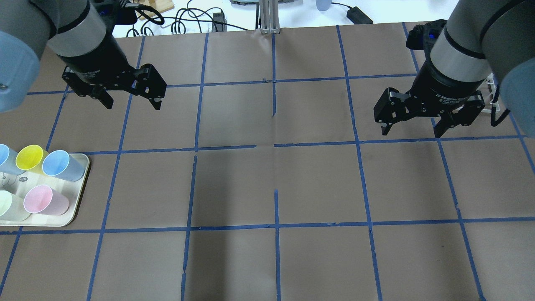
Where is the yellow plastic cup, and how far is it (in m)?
(30, 157), 0.859 m
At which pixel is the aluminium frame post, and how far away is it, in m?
(269, 9), 0.973 m
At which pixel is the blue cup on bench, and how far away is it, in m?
(322, 5), 1.190 m
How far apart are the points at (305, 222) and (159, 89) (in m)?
0.505
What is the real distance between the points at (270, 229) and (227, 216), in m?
0.125
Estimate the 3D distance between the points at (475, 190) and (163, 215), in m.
0.859
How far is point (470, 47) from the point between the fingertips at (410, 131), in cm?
22.6
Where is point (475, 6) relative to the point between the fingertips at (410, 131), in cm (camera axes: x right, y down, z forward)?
-5.3, -10.7, -24.1
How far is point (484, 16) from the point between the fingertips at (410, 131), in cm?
27.5
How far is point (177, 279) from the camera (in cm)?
74.4
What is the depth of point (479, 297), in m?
0.693
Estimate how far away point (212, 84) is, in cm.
99.1
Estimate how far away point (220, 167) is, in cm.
86.6
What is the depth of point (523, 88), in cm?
23.1
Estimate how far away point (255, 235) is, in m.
0.775
